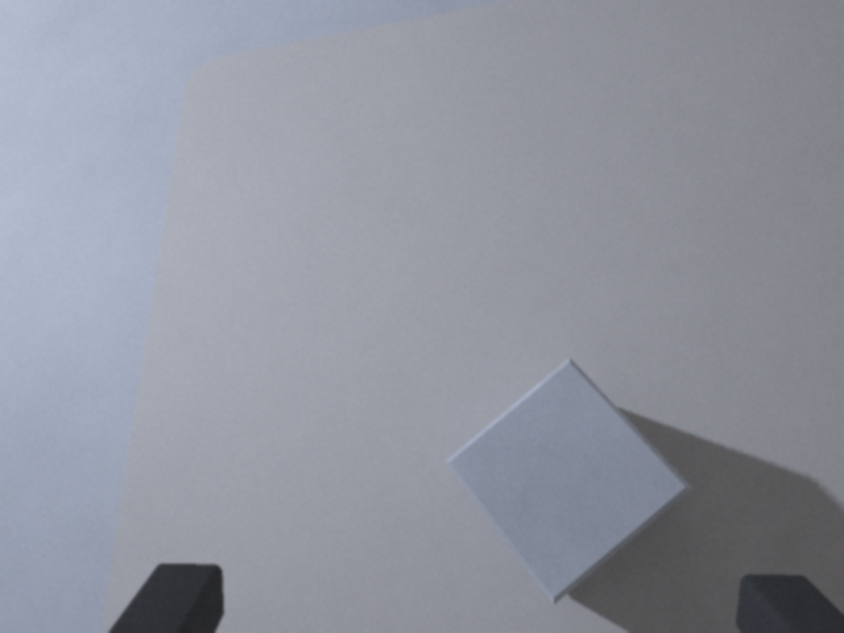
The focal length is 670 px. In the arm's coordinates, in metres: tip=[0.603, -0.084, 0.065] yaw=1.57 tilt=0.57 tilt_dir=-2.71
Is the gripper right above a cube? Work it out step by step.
Cube: pixel (566, 479)
Spot straight below the gripper: (542, 575)
Error right in the image ≈ 0.012 m
Error up in the image ≈ 0.026 m
Image right, in the arm's axes = (cos(yaw), sin(yaw)) = (cos(1.57), sin(1.57)) = (0.001, 1.000)
Image up, in the arm's axes = (-sin(yaw), cos(yaw)) = (-1.000, 0.001)
Move = error right * image right + error up * image up = 0.012 * (0.001, 1.000) + 0.026 * (-1.000, 0.001) = (-0.026, 0.012) m
New position = tip + move = (0.603, -0.084) + (-0.026, 0.012) = (0.577, -0.072) m
Distance to move = sqrt((-0.026)^2 + 0.012^2) = 0.029 m
Lined up (within 0.02 m)? 0.029 >= 0.02, so no
